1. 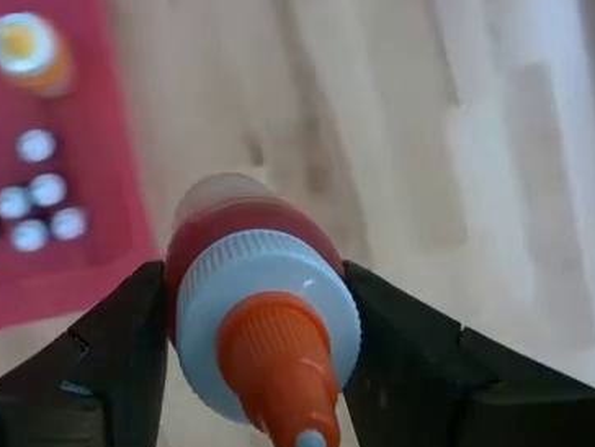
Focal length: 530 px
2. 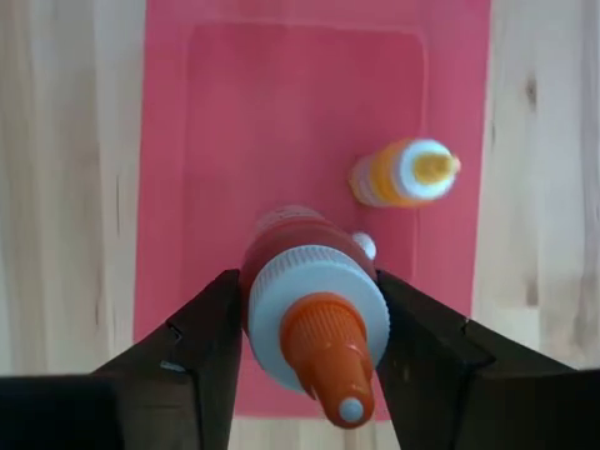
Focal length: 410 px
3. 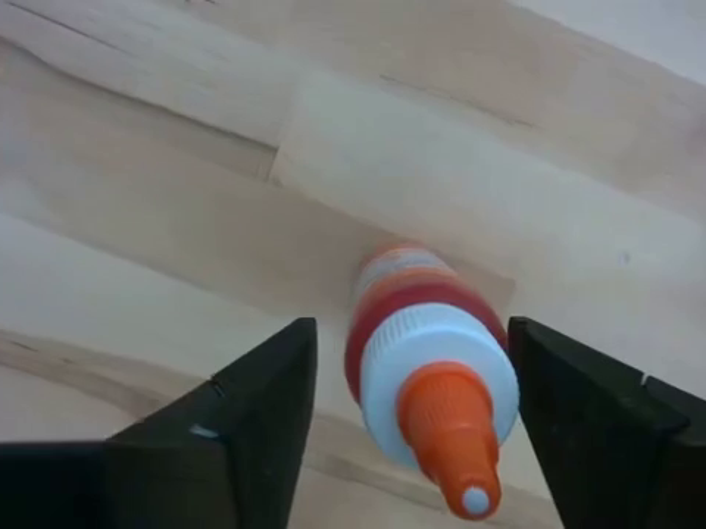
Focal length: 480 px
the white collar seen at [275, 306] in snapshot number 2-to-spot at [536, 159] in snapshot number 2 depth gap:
221 mm.
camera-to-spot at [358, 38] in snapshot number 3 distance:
169 mm.
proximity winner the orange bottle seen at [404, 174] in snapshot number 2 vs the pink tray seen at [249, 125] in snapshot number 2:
The orange bottle.
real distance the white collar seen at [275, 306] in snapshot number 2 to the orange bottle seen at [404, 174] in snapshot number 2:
129 mm.
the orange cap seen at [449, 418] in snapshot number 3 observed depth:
67 mm.
